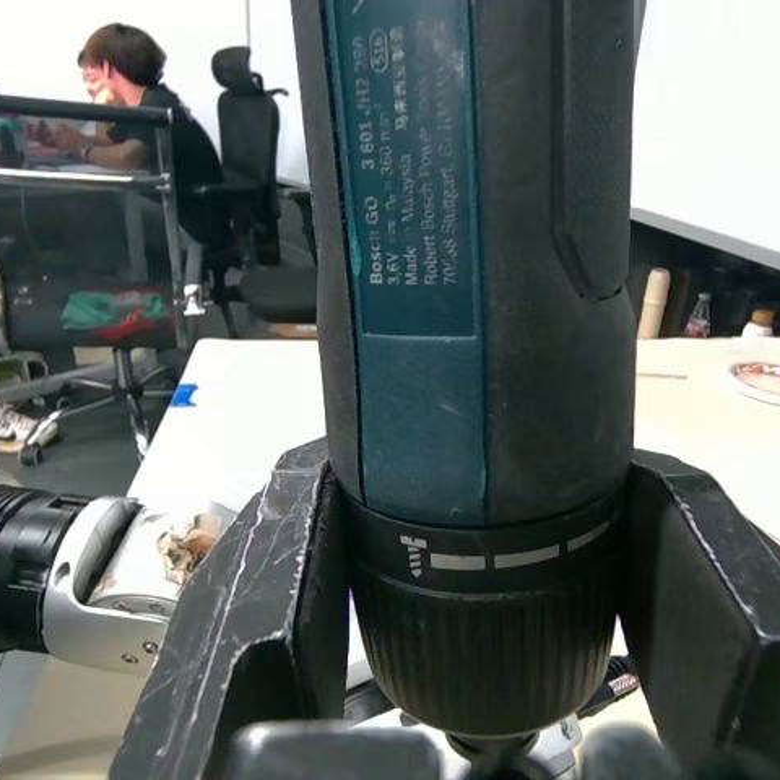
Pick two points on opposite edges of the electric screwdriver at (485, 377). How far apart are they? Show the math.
Physical size ≈ 3.5 cm
Endpoints: (324, 377), (632, 377)
Size in pixels = 632 − 324 = 308 px
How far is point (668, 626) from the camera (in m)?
0.072
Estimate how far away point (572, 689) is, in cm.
8.4
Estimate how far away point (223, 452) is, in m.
0.472
